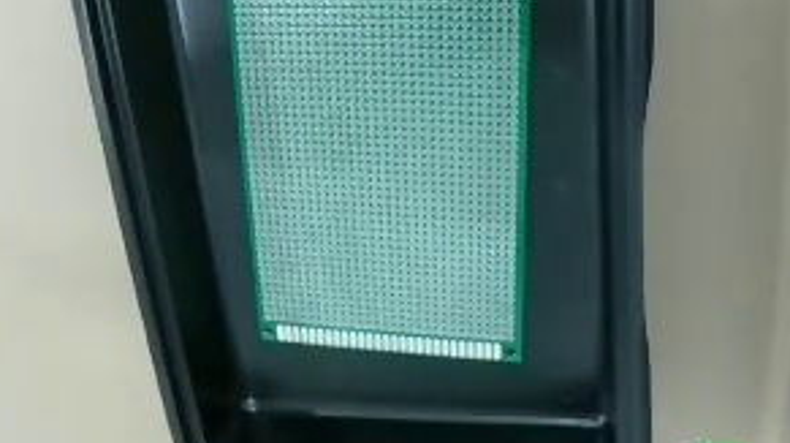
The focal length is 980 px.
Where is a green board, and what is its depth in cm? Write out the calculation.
Location: (381, 55)
Opposite edges: (242, 152), (525, 152)
Size in pixels = 525 - 242 = 283 px
Actual size ≈ 7.8 cm
Depth = focal length × actual size / size in pixels = 980 × 7.8 / 283 = 27.0 cm
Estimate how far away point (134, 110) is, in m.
0.239
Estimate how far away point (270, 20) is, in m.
0.250
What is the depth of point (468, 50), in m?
0.245
